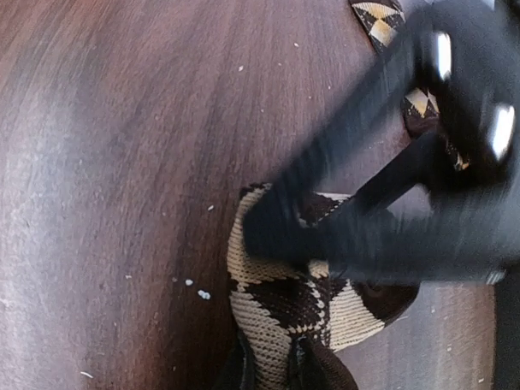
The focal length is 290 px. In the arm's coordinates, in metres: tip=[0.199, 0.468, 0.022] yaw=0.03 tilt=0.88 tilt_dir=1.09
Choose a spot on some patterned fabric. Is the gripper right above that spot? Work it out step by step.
Patterned fabric: pixel (281, 304)
Going straight down, the gripper lands at: (272, 343)
Offset right in the image ~ -0.007 m (measured in the arm's xy plane; from this camera angle, the point appears right of the landing spot)
Offset up in the image ~ 0.015 m
Image right, in the arm's axes = (cos(yaw), sin(yaw)) = (cos(0.03), sin(0.03)) = (1.000, 0.030)
Image up, in the arm's axes = (-sin(yaw), cos(yaw)) = (-0.030, 1.000)
Move = offset right * image right + offset up * image up = -0.007 * (1.000, 0.030) + 0.015 * (-0.030, 1.000) = (-0.007, 0.015) m
Target = tip + move = (0.199, 0.468) + (-0.007, 0.015) = (0.192, 0.483) m
Length of the move = sqrt((-0.007)**2 + 0.015**2) = 0.017 m
Lined up (within 0.02 m)? 0.017 < 0.02, so yes
